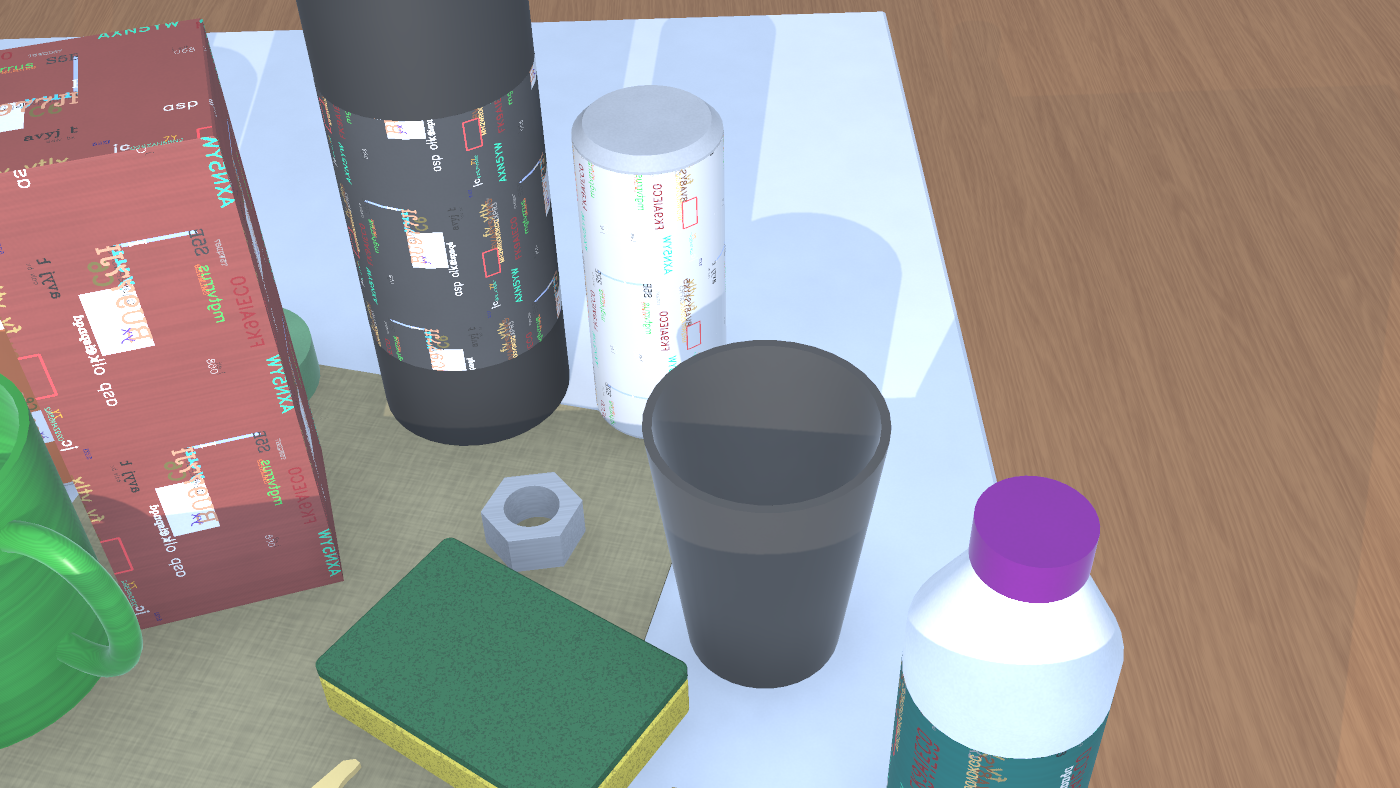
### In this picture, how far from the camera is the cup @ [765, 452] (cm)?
50.0 cm

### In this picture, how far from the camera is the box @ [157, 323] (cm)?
43.9 cm

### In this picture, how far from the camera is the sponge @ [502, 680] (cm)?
47.1 cm

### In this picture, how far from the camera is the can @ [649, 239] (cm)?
51.2 cm

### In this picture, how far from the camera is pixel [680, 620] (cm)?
52.0 cm

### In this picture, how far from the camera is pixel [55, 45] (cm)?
44.4 cm

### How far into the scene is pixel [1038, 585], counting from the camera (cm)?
34.9 cm

